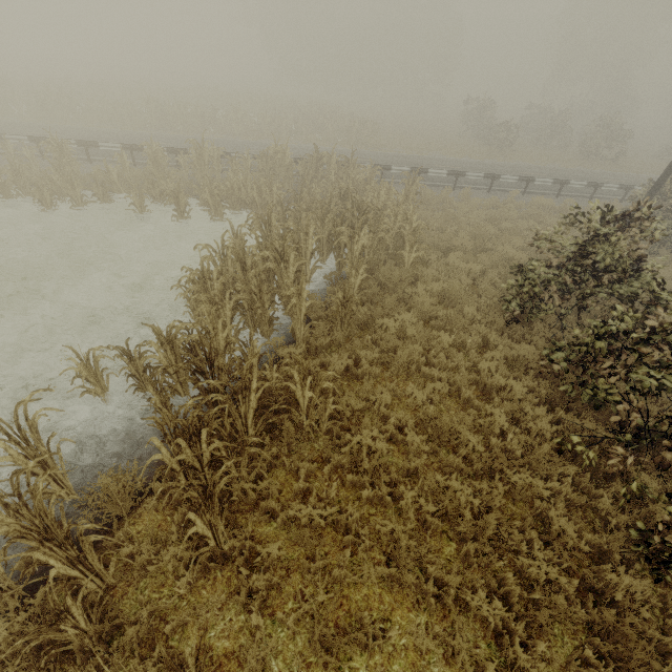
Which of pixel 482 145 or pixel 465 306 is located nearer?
pixel 465 306

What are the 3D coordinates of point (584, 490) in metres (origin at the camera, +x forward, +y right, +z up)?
(5.45, 4.02, -2.51)

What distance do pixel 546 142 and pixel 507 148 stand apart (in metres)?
7.44

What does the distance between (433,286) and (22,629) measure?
9140mm

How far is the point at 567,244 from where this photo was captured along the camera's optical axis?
287 inches

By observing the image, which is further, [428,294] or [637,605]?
[428,294]

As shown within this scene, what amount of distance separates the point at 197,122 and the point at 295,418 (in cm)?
2657

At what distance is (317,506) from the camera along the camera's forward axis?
457cm

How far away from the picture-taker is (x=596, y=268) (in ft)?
25.4

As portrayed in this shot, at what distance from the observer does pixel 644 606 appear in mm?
4309

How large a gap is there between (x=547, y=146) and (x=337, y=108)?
1985 cm

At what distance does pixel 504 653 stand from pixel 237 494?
11.6 ft

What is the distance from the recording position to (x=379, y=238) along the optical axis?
32.6 feet

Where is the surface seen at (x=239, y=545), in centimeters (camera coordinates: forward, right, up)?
(424, -121, -264)

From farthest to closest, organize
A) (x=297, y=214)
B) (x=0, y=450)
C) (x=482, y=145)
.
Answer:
(x=482, y=145) → (x=297, y=214) → (x=0, y=450)

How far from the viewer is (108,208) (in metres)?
13.3

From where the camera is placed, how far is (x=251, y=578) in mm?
3887

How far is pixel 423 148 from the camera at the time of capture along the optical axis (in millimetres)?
26203

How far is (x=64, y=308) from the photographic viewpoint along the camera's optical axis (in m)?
8.80

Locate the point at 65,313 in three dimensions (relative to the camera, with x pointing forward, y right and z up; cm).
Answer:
(862, -694, 58)

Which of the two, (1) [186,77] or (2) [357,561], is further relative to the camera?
(1) [186,77]

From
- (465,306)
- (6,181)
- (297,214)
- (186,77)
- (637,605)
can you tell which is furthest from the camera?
(186,77)
